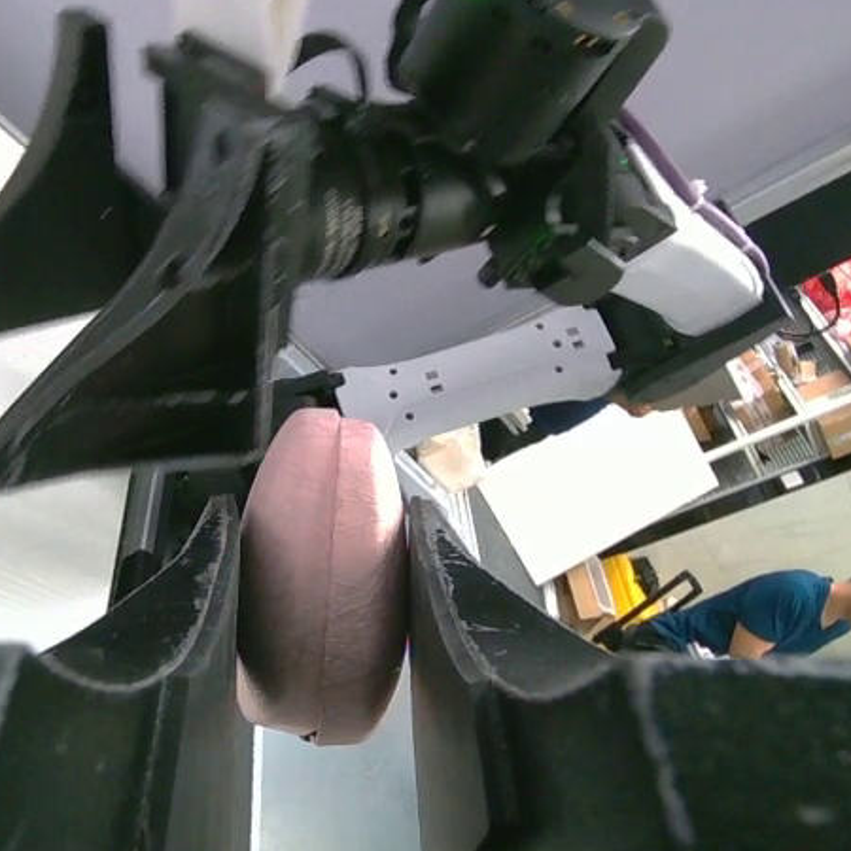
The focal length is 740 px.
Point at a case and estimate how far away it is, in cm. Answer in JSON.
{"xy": [324, 598], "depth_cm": 11.0}
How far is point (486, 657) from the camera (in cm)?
7.2
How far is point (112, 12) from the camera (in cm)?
59.6
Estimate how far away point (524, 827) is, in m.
0.056
